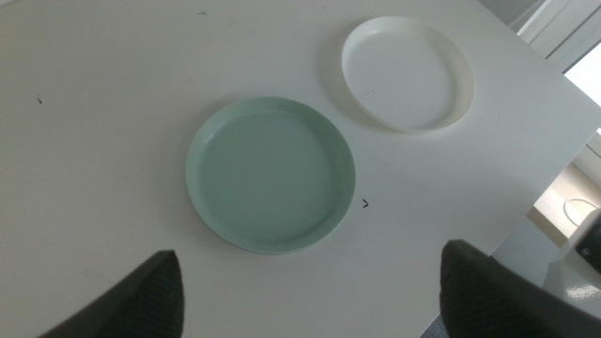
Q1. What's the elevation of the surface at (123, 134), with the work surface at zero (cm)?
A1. It's 0.0 cm up.

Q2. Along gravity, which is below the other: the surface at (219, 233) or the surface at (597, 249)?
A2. The surface at (219, 233) is lower.

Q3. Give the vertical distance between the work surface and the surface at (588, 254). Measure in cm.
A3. It's 7.2 cm up.

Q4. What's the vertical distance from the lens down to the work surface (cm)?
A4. It's 44.1 cm up.

